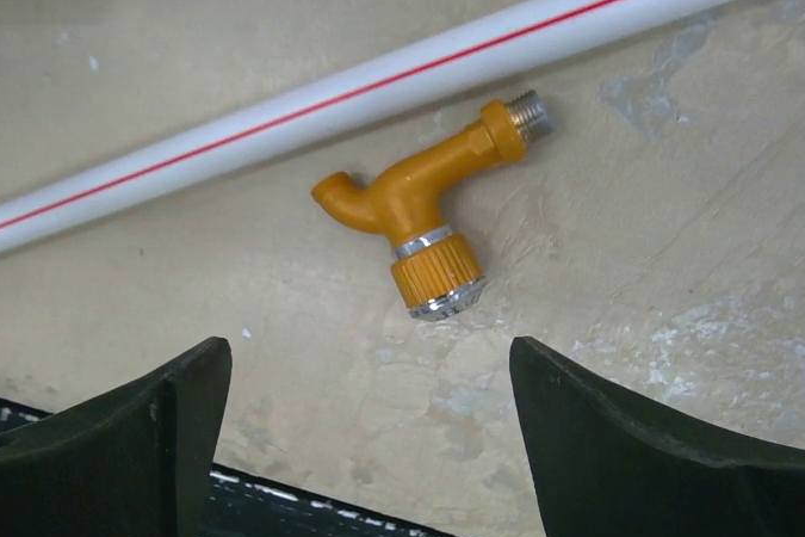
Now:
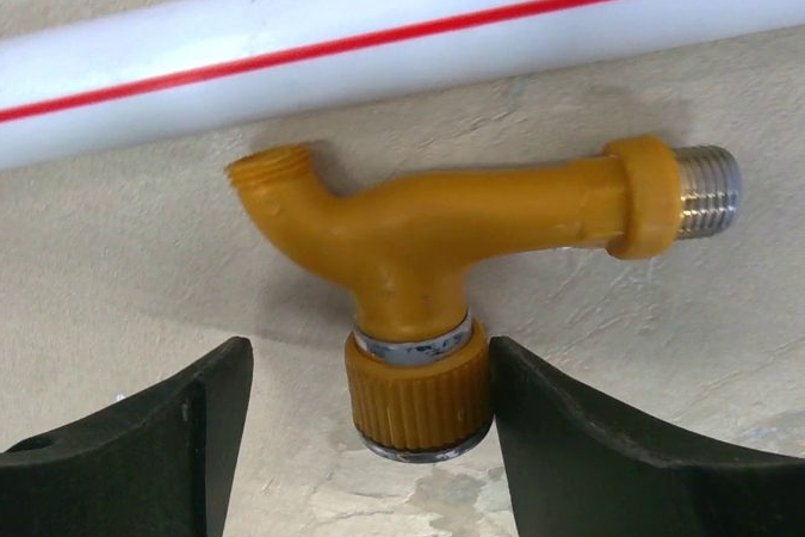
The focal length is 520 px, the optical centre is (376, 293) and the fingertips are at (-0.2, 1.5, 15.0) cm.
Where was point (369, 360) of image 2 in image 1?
[398, 262]
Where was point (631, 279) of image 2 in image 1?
[531, 218]
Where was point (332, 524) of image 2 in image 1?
[376, 439]
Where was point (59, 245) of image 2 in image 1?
[222, 229]
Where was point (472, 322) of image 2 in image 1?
[450, 227]
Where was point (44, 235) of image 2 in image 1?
[216, 224]
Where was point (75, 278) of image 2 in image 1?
[228, 248]
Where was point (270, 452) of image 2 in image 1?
[332, 370]
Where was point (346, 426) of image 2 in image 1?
[378, 344]
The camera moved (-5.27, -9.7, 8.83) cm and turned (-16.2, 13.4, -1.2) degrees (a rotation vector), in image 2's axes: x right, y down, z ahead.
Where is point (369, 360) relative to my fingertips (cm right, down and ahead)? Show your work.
Same point in image 1: (398, 262)
Lens distortion: small
Corrected for the turn = (398, 262) rotated by (16.2, -13.4, 1.2) degrees = (274, 104)
Parallax in y = 104 - 360 = -256 px
Pixels from centre = 104 - 293 = -189 px
Depth = (focal length · move down - pixels from centre · move ahead) / parallax = (520 · (-9.7) - (-189) · 8.83) / (-256) = (-5044 - (-1668.87)) / (-256) = -3375.13 / (-256) = 13.2 cm
Right of the camera = (x - centre x) · depth / focal length = (369 - 376) · 13.2 / 520 = -0.2 cm
Down from the camera = (y - centre y) · depth / focal length = (360 - 293) · 13.2 / 520 = 1.7 cm
From the fingertips = (right, down, depth) - fingertips = (-0.2, 1.7, 13.2) - (-0.2, 1.5, 15.0) = (0.0, 0.2, -1.8) cm
Between the fingers? maybe
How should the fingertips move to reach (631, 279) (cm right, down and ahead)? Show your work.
Same point in image 1: (531, 218)
Lens distortion: small
Corrected for the turn = (531, 218) rotated by (16.2, -13.4, 1.2) degrees = (415, 66)
Parallax in x = 415 - 631 = -216 px
Pixels from centre = 415 - 376 = 39 px
Depth = (focal length · move right - pixels from centre · move ahead) / parallax = (520 · (-5.27) - 39 · 8.83) / (-216) = (-2740.4 - 344.37) / (-216) = -3084.77 / (-216) = 14.3 cm
Right of the camera = (x - centre x) · depth / focal length = (631 - 376) · 14.3 / 520 = 7.0 cm
Down from the camera = (y - centre y) · depth / focal length = (279 - 293) · 14.3 / 520 = -0.4 cm
From the fingertips = (right, down, depth) - fingertips = (7.0, -0.4, 14.3) - (-0.2, 1.5, 15.0) = (7.2, -1.9, -0.7) cm
Between the fingers? no
